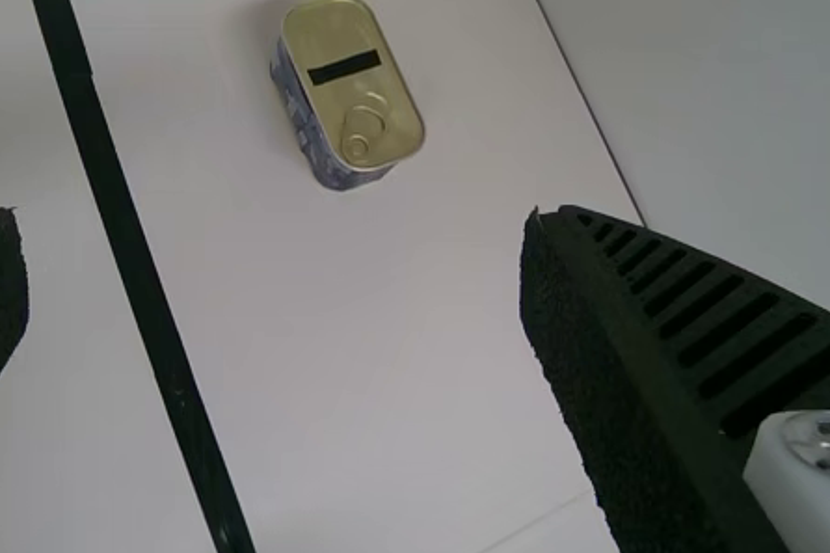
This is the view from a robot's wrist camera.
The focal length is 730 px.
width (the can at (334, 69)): 65 mm
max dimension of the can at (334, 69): 103 mm
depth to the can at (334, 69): 395 mm
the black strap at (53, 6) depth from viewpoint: 411 mm
